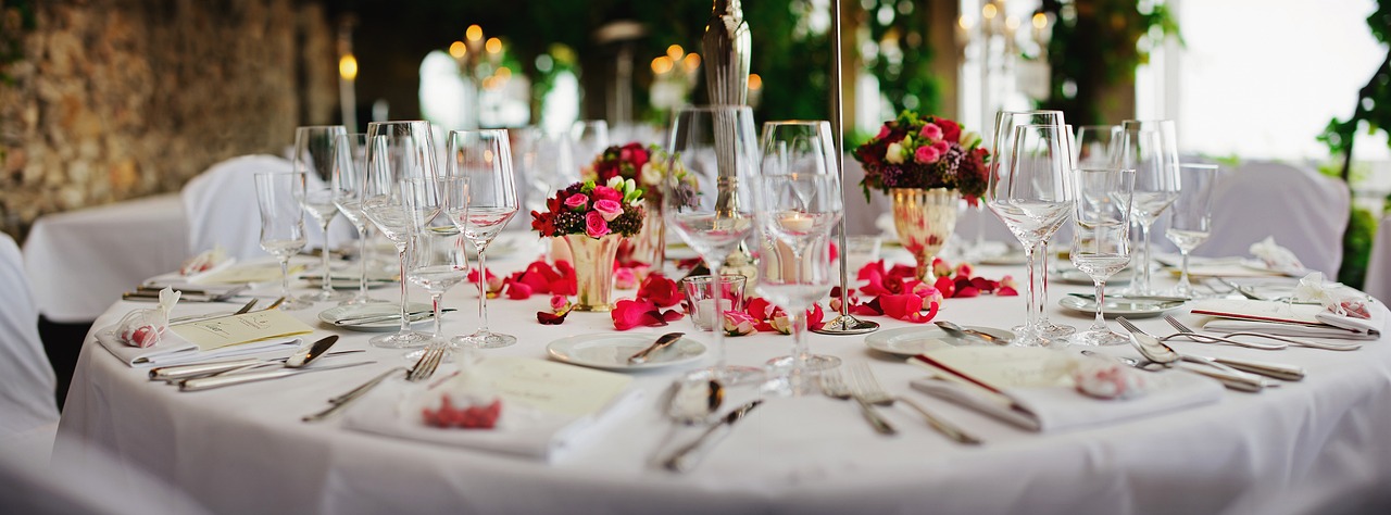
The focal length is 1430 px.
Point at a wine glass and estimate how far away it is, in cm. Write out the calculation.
Location: (713, 198)
Edges: (706, 107), (726, 385)
Size in pixels = sqrt((726 - 706)^2 + (385 - 107)^2) = 279 px
Physical size ≈ 23.8 cm
Depth = focal length * physical size / size in pixels = 1430 * 23.8 / 279 = 122.0 cm
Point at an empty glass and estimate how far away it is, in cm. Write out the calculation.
Location: (1102, 239)
Edges: (1098, 344), (1104, 168)
Size in pixels = sqrt((1104 - 1098)^2 + (344 - 168)^2) = 176 px
Physical size ≈ 17.4 cm
Depth = focal length * physical size / size in pixels = 1430 * 17.4 / 176 = 141.4 cm
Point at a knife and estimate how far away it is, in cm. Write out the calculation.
Location: (254, 376)
Edges: (178, 387), (374, 362)
Size in pixels = sqrt((374 - 178)^2 + (387 - 362)^2) = 198 px
Physical size ≈ 16.6 cm
Depth = focal length * physical size / size in pixels = 1430 * 16.6 / 198 = 119.9 cm
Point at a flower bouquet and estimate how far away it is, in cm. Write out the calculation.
Location: (924, 178)
Edges: (919, 115), (929, 275)
Size in pixels = sqrt((929 - 919)^2 + (275 - 115)^2) = 160 px
Physical size ≈ 19.2 cm
Depth = focal length * physical size / size in pixels = 1430 * 19.2 / 160 = 171.6 cm
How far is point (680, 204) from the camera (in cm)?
120.6
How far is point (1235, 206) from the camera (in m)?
2.36
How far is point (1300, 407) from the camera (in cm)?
113.3
